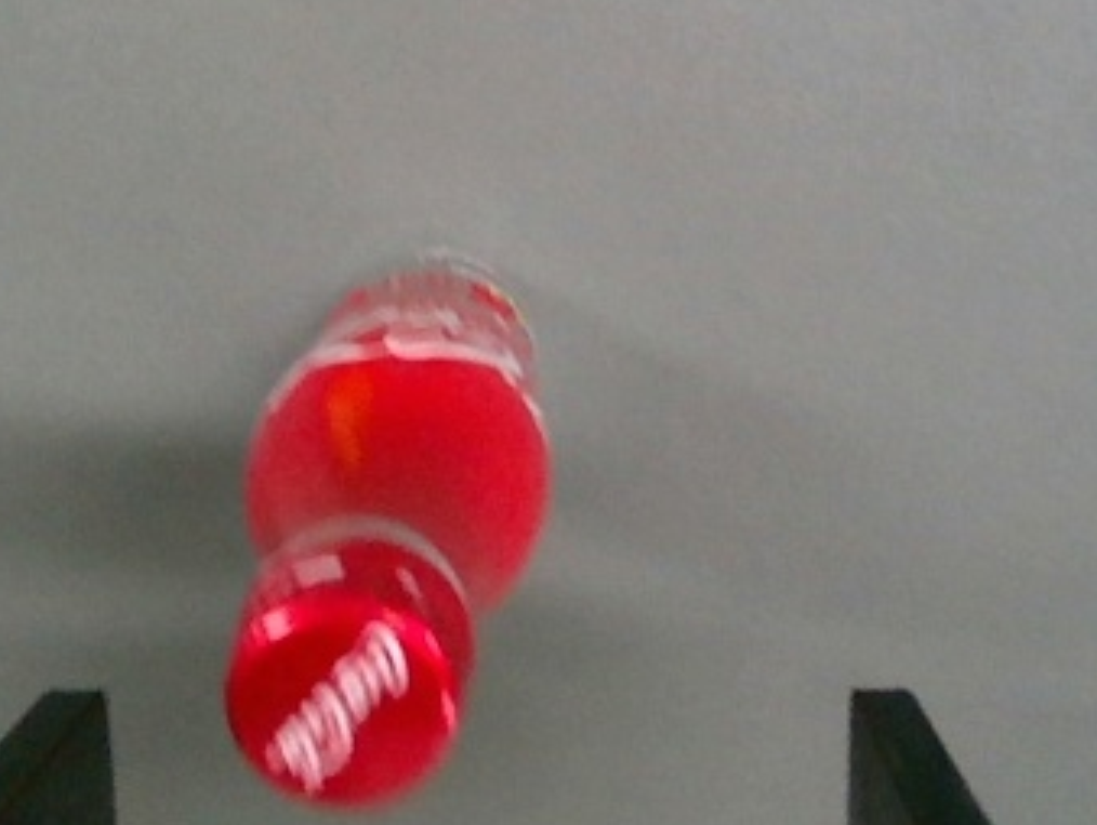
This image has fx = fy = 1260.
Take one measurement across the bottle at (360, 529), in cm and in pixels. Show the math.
Physical size ≈ 4.5 cm
Endpoints: (249, 519), (533, 545)
Size in the image = sqrt((533 - 249)^2 + (545 - 519)^2) = 285 px
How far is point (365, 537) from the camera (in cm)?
14.3
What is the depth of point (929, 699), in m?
0.340
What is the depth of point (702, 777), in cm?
33.9
